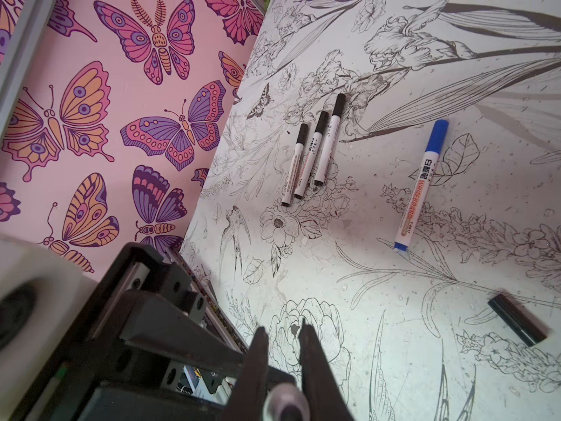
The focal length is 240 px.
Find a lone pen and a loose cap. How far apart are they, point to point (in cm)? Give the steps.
Lone pen: pixel (421, 186), depth ~ 24.7 cm
Loose cap: pixel (516, 325), depth ~ 17.8 cm
Offset in the image plane ~ 10.7 cm
Depth offset = 24.7 - 17.8 = 6.9 cm
Distance = sqrt(offset in the image plane**2 + depth offset**2) = sqrt(10.7**2 + 6.9**2) = 12.7 cm
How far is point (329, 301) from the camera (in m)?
0.298
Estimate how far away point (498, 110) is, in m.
0.229
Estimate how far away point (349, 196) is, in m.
0.318
